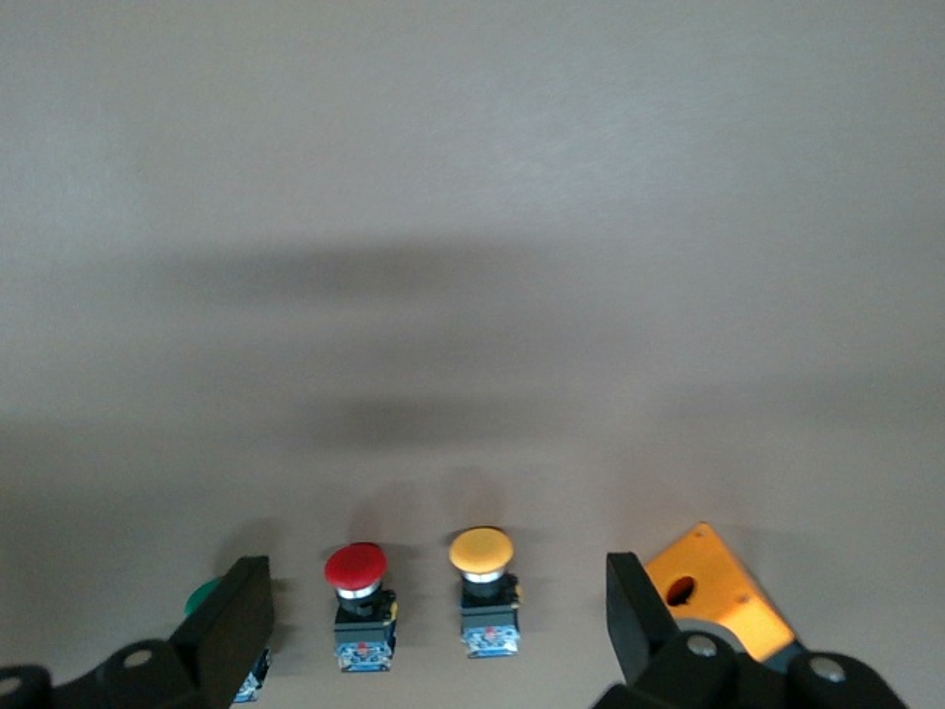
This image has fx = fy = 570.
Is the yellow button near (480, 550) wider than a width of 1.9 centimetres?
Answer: yes
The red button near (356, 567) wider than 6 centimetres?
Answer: no
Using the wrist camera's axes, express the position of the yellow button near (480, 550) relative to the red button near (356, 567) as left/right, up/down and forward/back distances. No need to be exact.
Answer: 8 centimetres to the right, 1 centimetre up, 0 centimetres back
